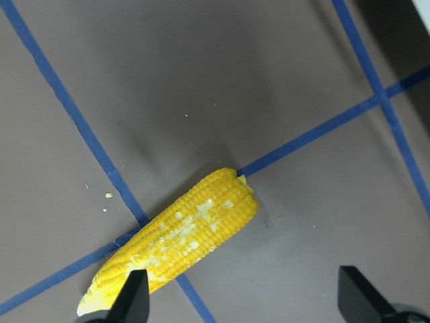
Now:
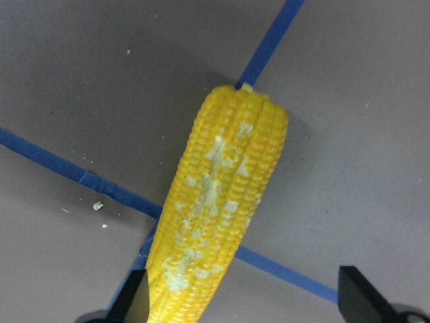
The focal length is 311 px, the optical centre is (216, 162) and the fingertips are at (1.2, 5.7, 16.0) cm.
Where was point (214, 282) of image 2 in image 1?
[155, 286]
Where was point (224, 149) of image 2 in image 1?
[209, 209]
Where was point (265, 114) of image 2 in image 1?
[244, 202]
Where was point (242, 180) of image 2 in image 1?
[209, 233]
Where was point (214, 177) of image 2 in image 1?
[194, 222]
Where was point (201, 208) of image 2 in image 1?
[175, 236]
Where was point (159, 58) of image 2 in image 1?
[202, 129]
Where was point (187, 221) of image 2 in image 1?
[163, 239]
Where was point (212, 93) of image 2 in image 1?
[221, 170]
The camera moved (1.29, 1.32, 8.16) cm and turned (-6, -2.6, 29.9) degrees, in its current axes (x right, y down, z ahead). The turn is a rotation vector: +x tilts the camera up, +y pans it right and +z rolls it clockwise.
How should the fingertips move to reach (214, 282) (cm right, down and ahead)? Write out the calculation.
Match in image 1: (155, 286)
Lens distortion: small
With the camera's turn undone = (155, 286) rotated by (6, 2.6, -29.9) degrees = (230, 260)
Parallax in y = 260 - 282 = -22 px
Pixels from centre = 260 - 162 = 98 px
Depth = (focal length × move down - pixels from centre × move ahead) / parallax = (311 × 1.32 - 98 × 8.16) / (-22) = (410.52 - 799.68) / (-22) = -389.16 / (-22) = 17.7 cm
Right of the camera = (x - centre x) × depth / focal length = (214 - 216) × 17.7 / 311 = -0.1 cm
Down from the camera = (y - centre y) × depth / focal length = (282 - 162) × 17.7 / 311 = 6.8 cm
Offset = (right, down, depth) - fingertips = (-0.1, 6.8, 17.7) - (1.2, 5.7, 16.0) = (-1.3, 1.1, 1.7) cm
Between the fingers? no
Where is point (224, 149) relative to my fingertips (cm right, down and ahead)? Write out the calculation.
Match in image 1: (209, 209)
Lens distortion: small
With the camera's turn undone = (209, 209) rotated by (6, 2.6, -29.9) degrees = (238, 171)
Parallax in y = 171 - 149 = 22 px
Pixels from centre = 171 - 162 = 9 px
Depth = (focal length × move down - pixels from centre × move ahead) / parallax = (311 × 1.32 - 9 × 8.16) / 22 = (410.52 - 73.44) / 22 = 337.08 / 22 = 15.3 cm
Right of the camera = (x - centre x) × depth / focal length = (224 - 216) × 15.3 / 311 = 0.4 cm
Down from the camera = (y - centre y) × depth / focal length = (149 - 162) × 15.3 / 311 = -0.6 cm
Offset = (right, down, depth) - fingertips = (0.4, -0.6, 15.3) - (1.2, 5.7, 16.0) = (-0.8, -6.3, -0.7) cm
Between the fingers? no
